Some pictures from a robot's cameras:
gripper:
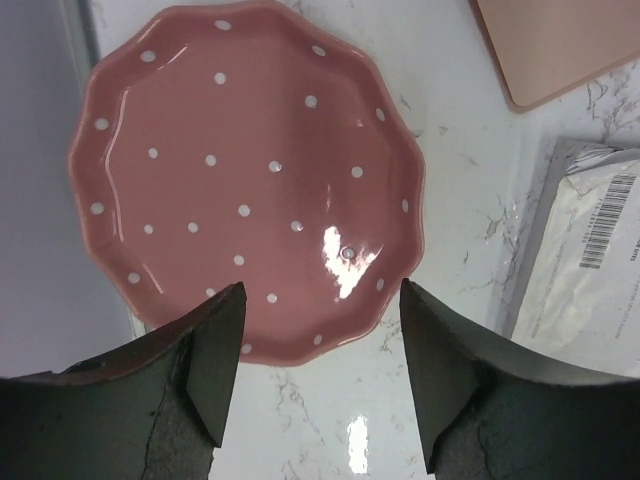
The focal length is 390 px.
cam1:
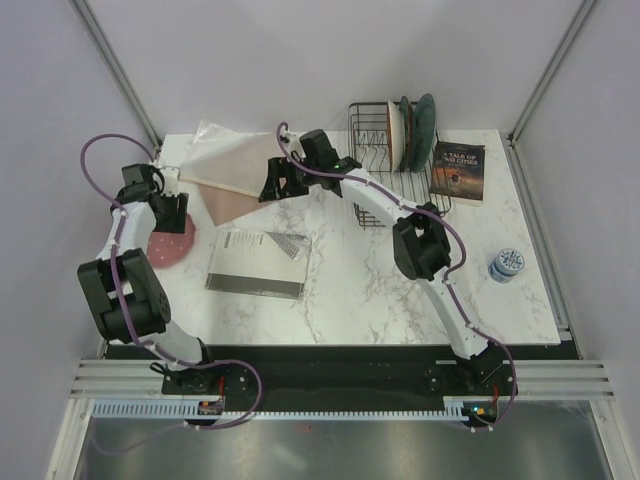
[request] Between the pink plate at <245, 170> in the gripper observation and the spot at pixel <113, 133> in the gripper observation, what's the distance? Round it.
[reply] Approximately 8 cm.
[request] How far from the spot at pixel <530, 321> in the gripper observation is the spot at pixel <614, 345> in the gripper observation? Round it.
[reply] Approximately 5 cm.
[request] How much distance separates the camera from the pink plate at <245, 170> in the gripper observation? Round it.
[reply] Approximately 22 cm.
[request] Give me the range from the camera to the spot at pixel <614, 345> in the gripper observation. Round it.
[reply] Approximately 21 cm.
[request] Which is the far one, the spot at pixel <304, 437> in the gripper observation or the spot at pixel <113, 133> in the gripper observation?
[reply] The spot at pixel <304, 437> in the gripper observation.
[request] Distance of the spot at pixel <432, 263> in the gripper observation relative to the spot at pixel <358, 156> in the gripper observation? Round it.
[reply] Approximately 8 cm.
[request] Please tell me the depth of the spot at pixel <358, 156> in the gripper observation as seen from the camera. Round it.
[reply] Approximately 20 cm.
